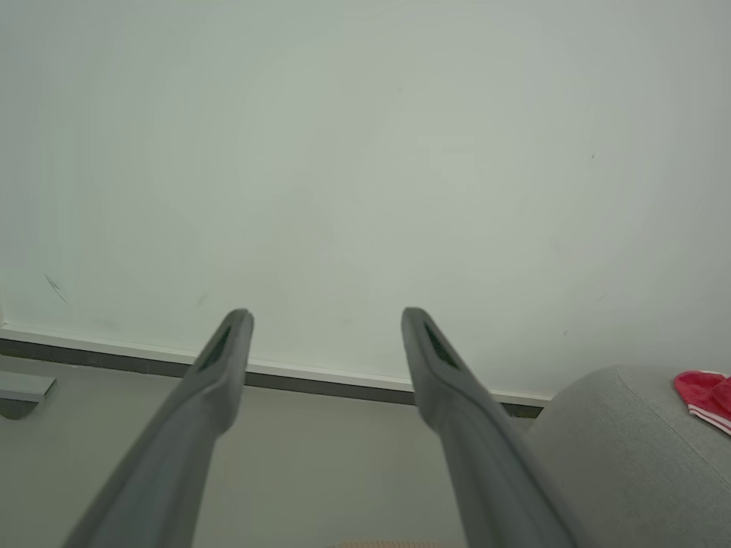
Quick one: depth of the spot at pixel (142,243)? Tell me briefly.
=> 598 millimeters.
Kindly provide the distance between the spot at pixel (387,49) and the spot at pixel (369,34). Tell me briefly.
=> Just about 33 millimeters.
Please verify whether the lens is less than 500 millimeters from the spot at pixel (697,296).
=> nope
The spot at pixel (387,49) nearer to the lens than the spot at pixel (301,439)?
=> yep
